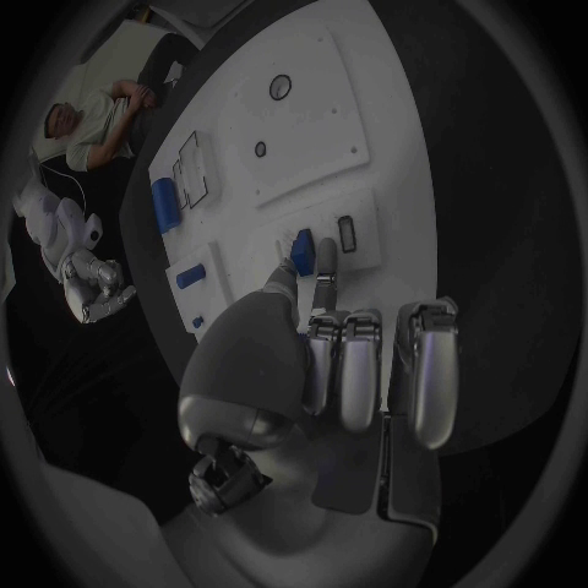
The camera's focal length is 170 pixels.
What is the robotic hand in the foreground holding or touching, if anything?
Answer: A small blue block
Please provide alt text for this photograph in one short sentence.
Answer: A robotic hand works with a blue piece above a white table while a person sits in the background.
Find the depth of the small blue peg at pixel (301, 251).
Answer: 12.2 cm
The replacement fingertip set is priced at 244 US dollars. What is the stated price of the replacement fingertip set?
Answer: 244 US dollars
Which one's nearer, the spot at pixel (241, 184) or the spot at pixel (348, 206)?
Answer: the spot at pixel (348, 206)
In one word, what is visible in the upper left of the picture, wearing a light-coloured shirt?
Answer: Person
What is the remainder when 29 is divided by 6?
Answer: Five
